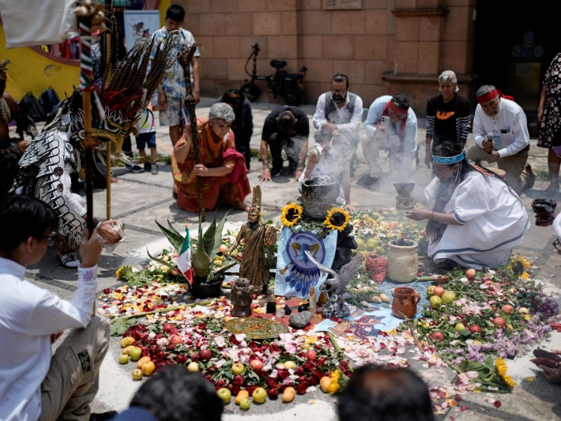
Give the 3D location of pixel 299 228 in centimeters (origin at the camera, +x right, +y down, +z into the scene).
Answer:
(15, 14, 493)

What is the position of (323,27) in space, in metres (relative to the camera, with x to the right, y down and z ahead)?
(0.93, -3.93, 13.22)

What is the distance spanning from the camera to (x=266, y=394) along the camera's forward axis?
3.60 m

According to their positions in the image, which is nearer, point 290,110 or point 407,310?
point 407,310

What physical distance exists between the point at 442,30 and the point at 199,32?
6376 mm

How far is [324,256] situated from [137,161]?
5.12m

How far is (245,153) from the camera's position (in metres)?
8.71

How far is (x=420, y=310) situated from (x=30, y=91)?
1003 centimetres

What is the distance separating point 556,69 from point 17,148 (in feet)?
20.3

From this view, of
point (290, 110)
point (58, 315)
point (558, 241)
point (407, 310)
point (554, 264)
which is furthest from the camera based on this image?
point (290, 110)

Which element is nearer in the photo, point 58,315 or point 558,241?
point 58,315

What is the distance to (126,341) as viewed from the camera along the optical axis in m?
4.12

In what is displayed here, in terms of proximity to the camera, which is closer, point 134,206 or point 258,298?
point 258,298

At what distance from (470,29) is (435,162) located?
21.8 feet

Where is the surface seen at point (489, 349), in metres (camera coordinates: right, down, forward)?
(1.36, 0.90, 3.96)

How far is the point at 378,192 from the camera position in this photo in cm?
775

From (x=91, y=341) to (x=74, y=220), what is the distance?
2515 mm

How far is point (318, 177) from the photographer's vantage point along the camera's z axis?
200 inches

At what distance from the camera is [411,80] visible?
445 inches

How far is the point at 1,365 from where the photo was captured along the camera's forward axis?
268cm

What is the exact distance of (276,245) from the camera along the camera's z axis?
5469 millimetres

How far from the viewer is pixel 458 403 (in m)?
3.47

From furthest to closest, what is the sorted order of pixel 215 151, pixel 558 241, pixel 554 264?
pixel 215 151 → pixel 554 264 → pixel 558 241
